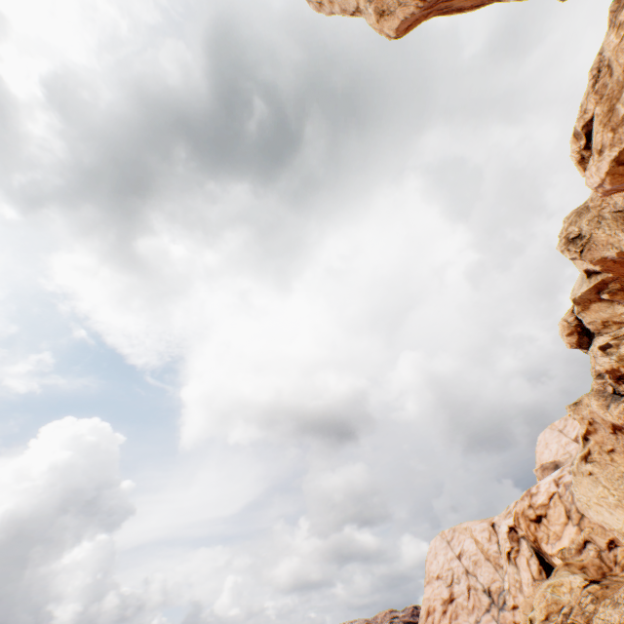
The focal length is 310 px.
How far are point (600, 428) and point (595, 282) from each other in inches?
733

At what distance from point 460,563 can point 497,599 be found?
10.6 m

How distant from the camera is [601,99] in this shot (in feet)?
39.2

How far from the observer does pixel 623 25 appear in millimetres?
10383

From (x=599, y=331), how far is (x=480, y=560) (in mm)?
70774

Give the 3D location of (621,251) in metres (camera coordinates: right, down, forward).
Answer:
(16.43, -3.23, 16.56)

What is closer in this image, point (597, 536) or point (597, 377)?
point (597, 377)

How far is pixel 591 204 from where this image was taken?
1808 centimetres

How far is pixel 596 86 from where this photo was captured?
12.6 metres

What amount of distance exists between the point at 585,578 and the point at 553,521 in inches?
625

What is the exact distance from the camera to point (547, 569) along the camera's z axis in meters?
48.7

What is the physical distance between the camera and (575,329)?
2734cm

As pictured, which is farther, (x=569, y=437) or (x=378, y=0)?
(x=569, y=437)

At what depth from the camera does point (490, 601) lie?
6388cm

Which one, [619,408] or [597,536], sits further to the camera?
[597,536]

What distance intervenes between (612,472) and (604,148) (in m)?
34.9

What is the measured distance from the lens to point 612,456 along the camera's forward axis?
30656mm

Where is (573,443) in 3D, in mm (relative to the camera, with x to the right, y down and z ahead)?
(56584, 28345, 67438)

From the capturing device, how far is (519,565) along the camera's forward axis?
51938 millimetres

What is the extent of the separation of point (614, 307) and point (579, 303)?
85.5 inches

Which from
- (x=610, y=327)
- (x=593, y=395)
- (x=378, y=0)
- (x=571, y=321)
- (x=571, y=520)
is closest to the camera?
(x=378, y=0)

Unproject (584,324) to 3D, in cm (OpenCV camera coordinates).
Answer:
(2241, 100, 2566)

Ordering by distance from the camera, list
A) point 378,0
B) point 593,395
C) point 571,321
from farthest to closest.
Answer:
point 593,395 > point 571,321 > point 378,0
